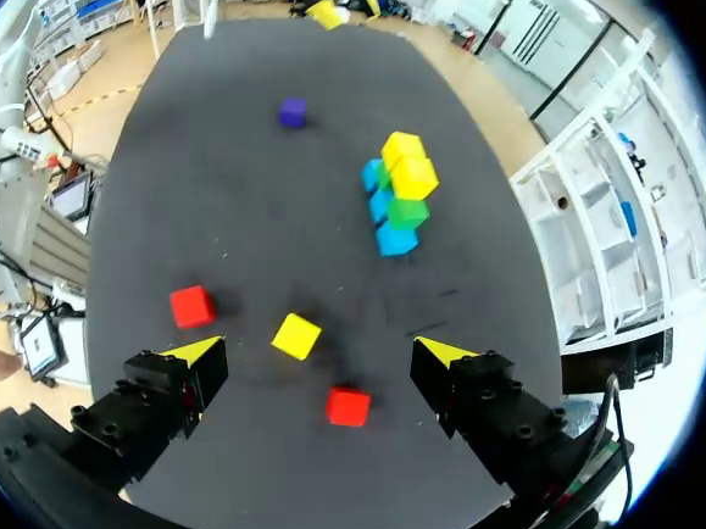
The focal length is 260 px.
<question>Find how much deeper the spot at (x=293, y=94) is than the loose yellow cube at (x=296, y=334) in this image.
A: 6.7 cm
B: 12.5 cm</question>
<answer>B</answer>
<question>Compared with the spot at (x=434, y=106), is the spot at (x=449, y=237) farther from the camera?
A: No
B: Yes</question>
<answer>A</answer>
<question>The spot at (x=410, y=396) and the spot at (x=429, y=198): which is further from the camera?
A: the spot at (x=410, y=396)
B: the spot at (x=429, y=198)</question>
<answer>B</answer>
